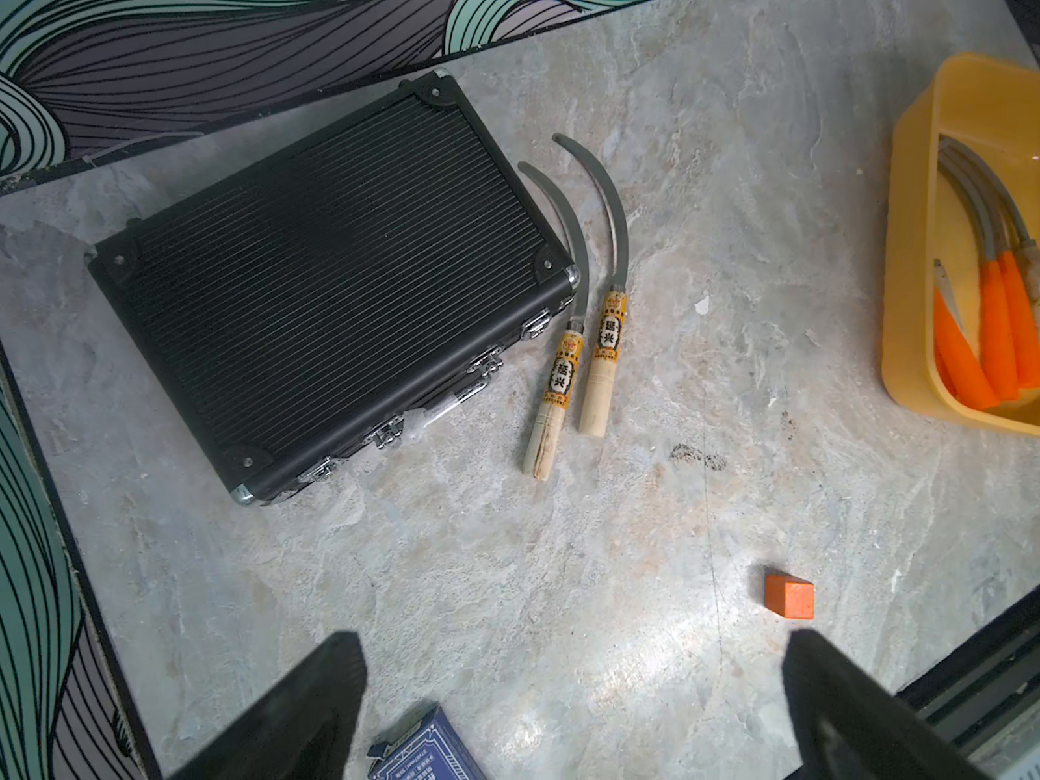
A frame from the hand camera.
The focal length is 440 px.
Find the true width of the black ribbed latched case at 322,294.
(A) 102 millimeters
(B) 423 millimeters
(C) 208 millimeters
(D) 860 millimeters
(C)
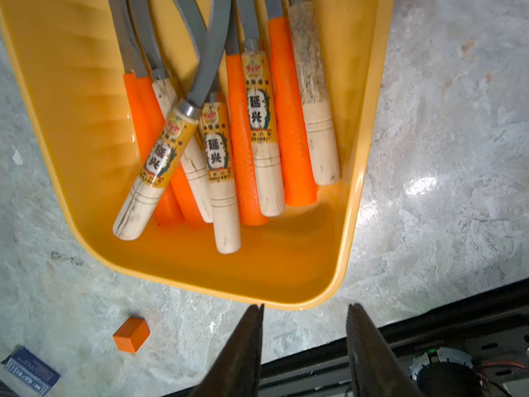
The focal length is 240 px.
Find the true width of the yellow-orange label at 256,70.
21 millimeters
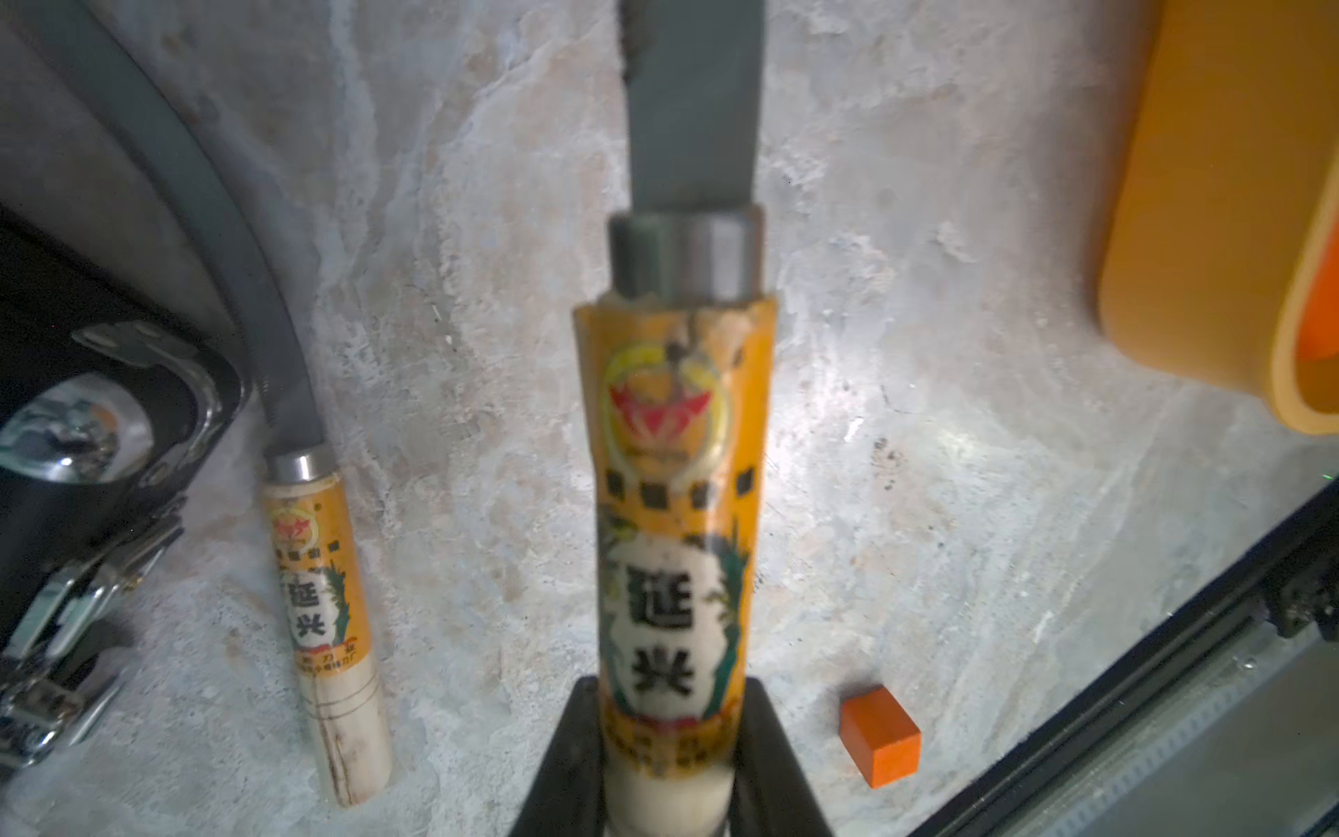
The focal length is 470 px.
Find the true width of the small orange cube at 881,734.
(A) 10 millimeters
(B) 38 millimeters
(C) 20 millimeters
(B)
